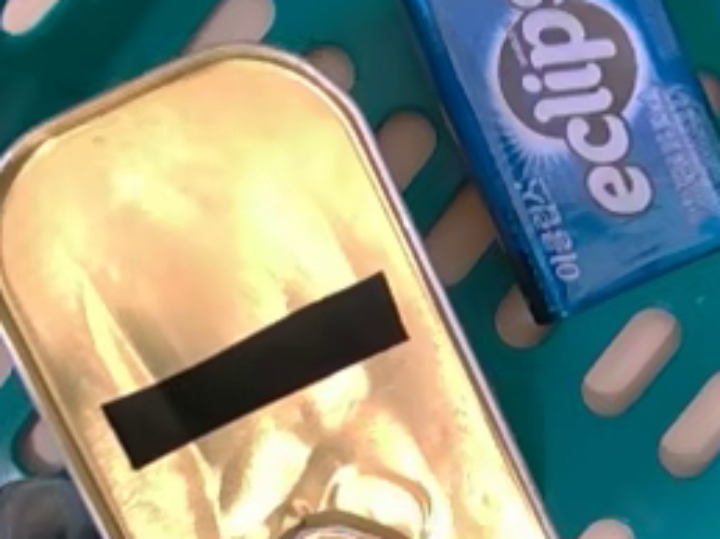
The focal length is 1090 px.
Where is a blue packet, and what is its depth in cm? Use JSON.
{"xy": [562, 76], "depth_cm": 16.7}
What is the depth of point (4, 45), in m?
0.16
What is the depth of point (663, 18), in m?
0.17
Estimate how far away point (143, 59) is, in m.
0.19
